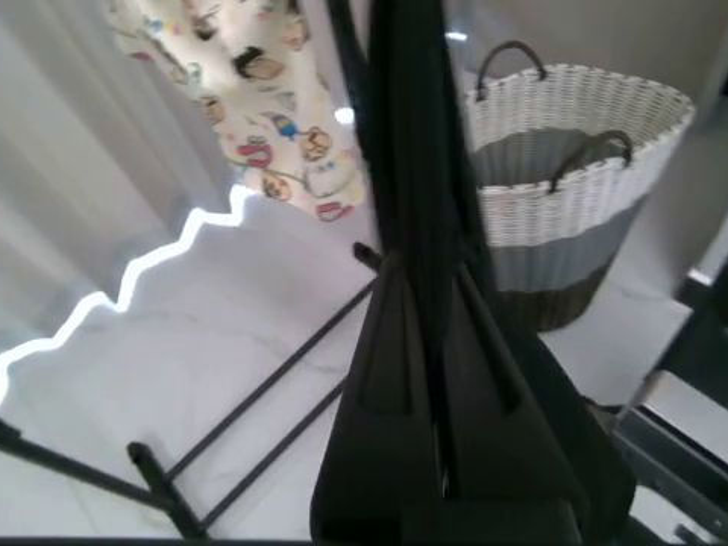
How far is point (520, 102) from me, looking through this camera? A rough figure will do. Tell me briefly. It's roughly 102 cm from the lens.
Of point (563, 323) and point (190, 364), which has the smaller depth? Tell me briefly. Point (563, 323) is nearer the lens.
Check whether point (291, 132) lies at a greater depth than point (40, 420). Yes or no? No.
Give me the range from the camera to point (73, 140). A rough figure will do. Tell me briefly. Around 114 cm.
depth of point (581, 294)
A rough figure will do. Tell me briefly. Estimated at 103 cm.
